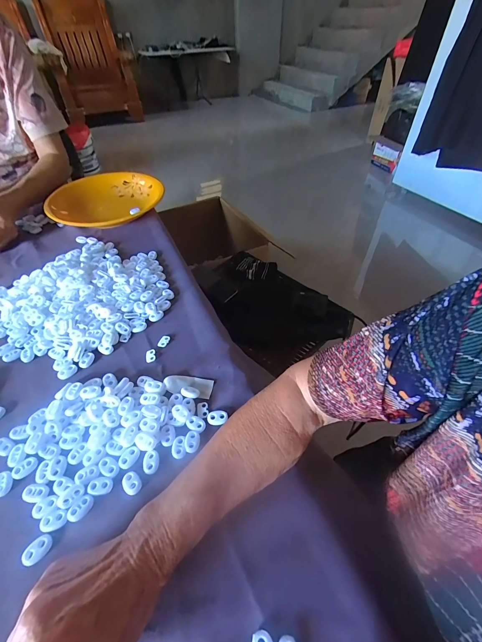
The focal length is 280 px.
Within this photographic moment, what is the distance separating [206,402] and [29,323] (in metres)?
0.28

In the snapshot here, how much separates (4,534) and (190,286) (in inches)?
13.90

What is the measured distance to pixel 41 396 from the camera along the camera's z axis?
1.110 feet

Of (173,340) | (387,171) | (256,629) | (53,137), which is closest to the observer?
(256,629)

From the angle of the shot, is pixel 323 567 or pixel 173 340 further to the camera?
pixel 173 340

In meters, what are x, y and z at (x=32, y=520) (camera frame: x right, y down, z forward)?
(-0.187, 0.179, 0.255)

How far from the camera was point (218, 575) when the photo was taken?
0.23 metres

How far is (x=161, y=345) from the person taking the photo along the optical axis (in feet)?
1.28

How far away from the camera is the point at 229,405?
0.33 meters

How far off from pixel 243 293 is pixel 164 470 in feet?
1.44

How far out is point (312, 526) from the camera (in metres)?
0.26

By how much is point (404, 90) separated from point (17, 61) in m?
1.99

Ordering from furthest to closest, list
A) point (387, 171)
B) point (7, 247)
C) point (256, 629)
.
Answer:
point (387, 171)
point (7, 247)
point (256, 629)

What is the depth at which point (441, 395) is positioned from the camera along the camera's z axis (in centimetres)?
19.2

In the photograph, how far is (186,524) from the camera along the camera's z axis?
0.715ft

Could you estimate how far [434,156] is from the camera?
55.40 inches

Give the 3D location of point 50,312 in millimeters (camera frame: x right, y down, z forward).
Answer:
(-275, -12, 411)

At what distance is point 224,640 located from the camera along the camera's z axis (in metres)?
0.21

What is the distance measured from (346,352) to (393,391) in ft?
0.17

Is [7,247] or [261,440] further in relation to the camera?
[7,247]

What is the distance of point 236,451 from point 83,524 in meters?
0.15

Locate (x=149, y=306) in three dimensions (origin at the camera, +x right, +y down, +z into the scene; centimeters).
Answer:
(-13.7, -2.2, 42.9)

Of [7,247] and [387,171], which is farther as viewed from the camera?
[387,171]
